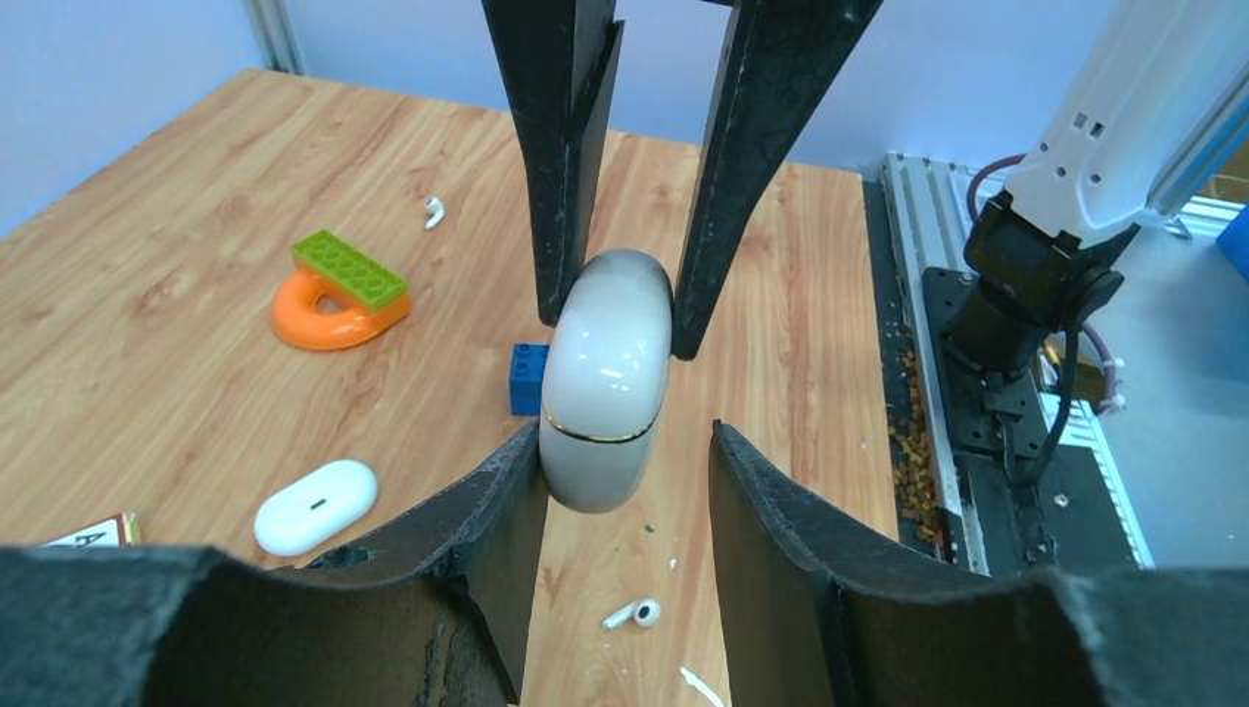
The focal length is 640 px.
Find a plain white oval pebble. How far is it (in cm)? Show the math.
Position in the image: (327, 500)
Endpoints: (299, 480), (331, 535)
Span in pixels = sqrt((331 - 299)^2 + (535 - 480)^2) = 64 px
True span: about 3.7 cm
Distance from the camera = focal length * true span / span in pixels = 640 * 3.7 / 64 = 37.0 cm
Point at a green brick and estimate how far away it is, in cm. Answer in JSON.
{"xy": [327, 257], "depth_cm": 47.8}
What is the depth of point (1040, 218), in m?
0.394
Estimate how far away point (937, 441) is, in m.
0.454
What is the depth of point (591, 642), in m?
0.341
